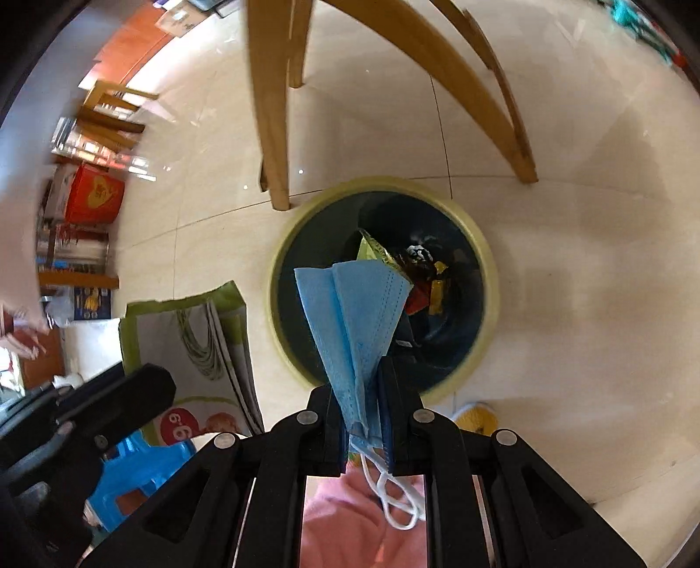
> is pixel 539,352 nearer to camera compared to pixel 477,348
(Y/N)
N
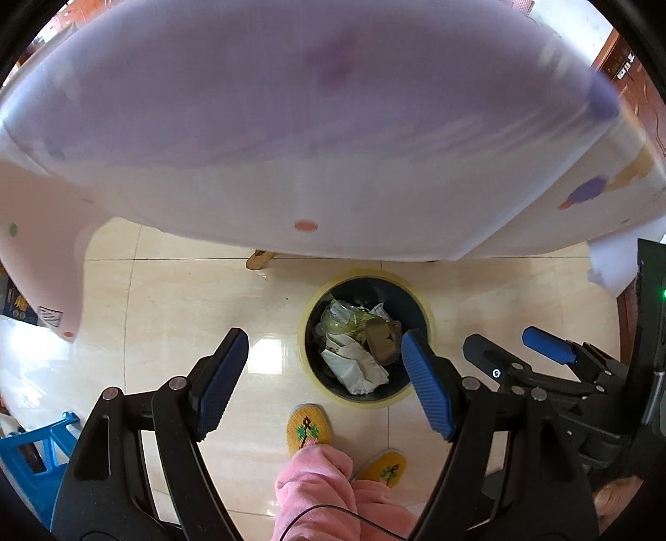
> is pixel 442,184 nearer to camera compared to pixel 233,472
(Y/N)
Y
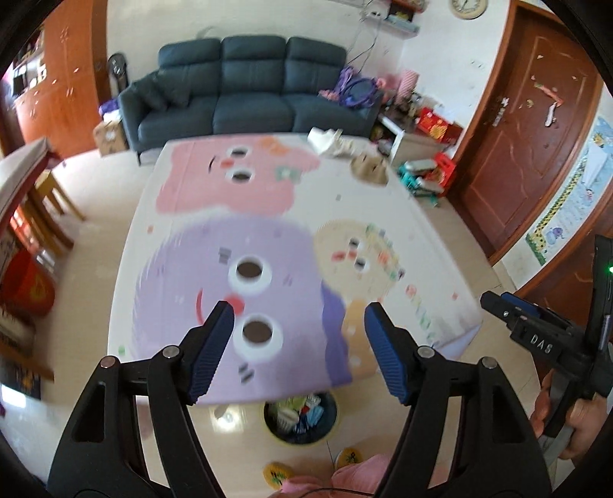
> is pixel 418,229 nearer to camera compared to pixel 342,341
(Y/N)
N
